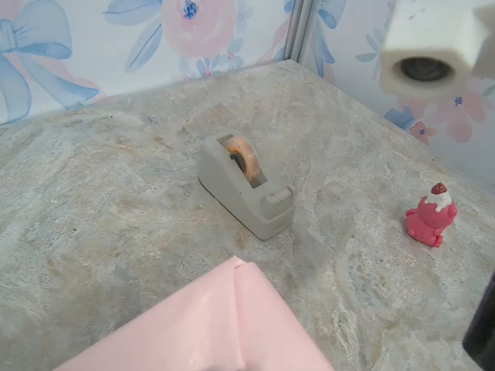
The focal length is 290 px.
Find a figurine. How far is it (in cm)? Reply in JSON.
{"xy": [430, 218], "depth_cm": 31.7}
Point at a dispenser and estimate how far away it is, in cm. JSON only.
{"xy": [244, 190], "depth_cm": 29.9}
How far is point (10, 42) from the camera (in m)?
0.34
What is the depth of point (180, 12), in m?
0.45
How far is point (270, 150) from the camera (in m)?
0.41
